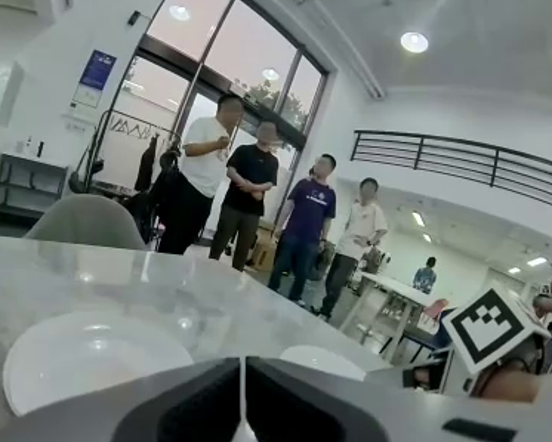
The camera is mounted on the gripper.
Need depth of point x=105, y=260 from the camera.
33.2 cm

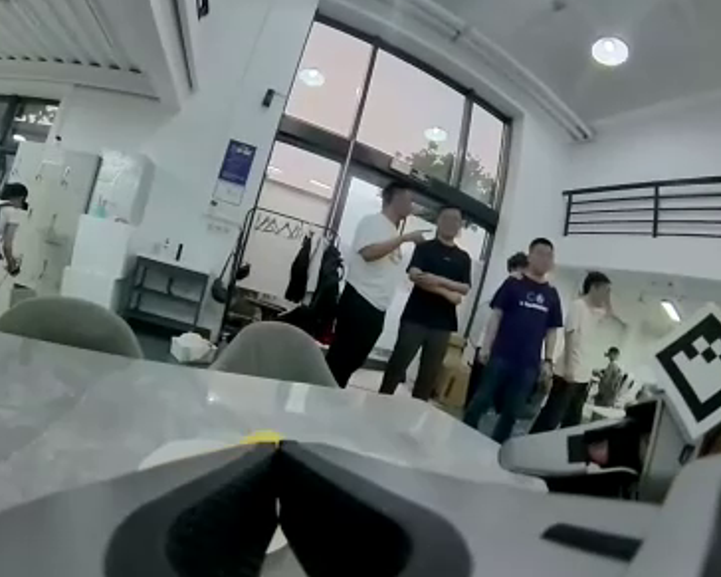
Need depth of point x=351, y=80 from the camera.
360.3 cm

